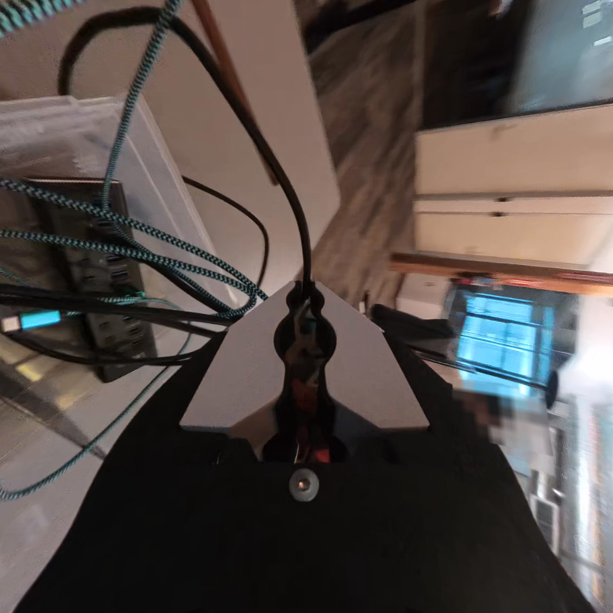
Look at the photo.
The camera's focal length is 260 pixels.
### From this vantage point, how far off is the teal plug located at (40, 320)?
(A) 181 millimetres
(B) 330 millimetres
A

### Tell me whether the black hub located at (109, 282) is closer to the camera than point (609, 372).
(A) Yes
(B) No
A

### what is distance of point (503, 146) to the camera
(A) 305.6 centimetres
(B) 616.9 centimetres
A

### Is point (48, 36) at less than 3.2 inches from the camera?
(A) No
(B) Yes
A

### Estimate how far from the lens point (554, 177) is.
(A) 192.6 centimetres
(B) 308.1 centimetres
B

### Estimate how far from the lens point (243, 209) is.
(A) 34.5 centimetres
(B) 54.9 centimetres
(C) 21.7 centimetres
A

